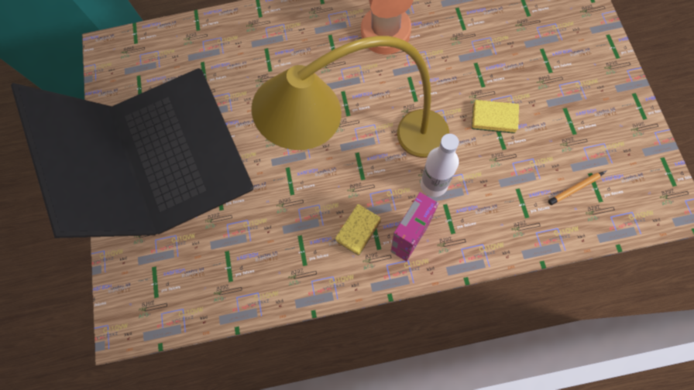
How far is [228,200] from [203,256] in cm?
13.3

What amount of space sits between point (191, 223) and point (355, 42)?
0.594m

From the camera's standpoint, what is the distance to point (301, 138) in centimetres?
71.5

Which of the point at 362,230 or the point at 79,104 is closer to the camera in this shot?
the point at 362,230

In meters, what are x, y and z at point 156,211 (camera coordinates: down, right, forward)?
(0.037, -0.422, 1.040)

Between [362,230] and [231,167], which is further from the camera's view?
[231,167]

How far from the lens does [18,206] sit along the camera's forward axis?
1.962 meters

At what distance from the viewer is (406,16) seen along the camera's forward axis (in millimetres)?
1123

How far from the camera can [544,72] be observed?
1097mm

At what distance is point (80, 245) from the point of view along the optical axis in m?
1.896

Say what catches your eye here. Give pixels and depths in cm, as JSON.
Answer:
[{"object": "box", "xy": [413, 226], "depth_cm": 81.9}, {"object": "marker", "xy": [575, 188], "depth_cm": 99.8}, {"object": "sponge", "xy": [358, 229], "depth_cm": 97.7}, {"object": "laptop", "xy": [131, 158], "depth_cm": 108.1}]

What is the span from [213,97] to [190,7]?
1339 millimetres

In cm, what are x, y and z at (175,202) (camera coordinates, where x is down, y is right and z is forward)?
(1.6, -38.0, 104.2)

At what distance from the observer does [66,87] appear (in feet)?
6.467

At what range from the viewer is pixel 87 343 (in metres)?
1.781

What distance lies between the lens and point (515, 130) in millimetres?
1040

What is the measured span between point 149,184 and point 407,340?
1.089 m

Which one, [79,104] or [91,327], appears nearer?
[79,104]
